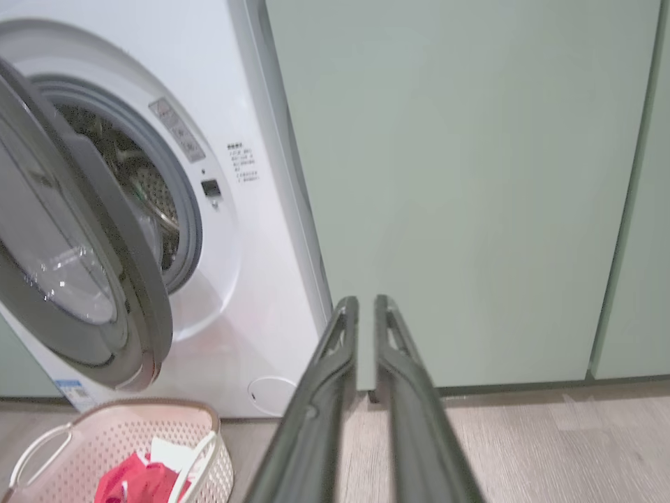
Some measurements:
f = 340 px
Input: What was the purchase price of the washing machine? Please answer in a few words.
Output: The photo cannot show its price.
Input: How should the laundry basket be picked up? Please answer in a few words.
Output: Lift it by its handles, keeping it level.
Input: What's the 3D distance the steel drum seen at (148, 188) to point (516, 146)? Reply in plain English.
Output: Around 20.1 in, point to point.
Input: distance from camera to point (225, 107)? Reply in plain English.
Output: About 16.9 in.
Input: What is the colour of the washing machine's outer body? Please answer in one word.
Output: White
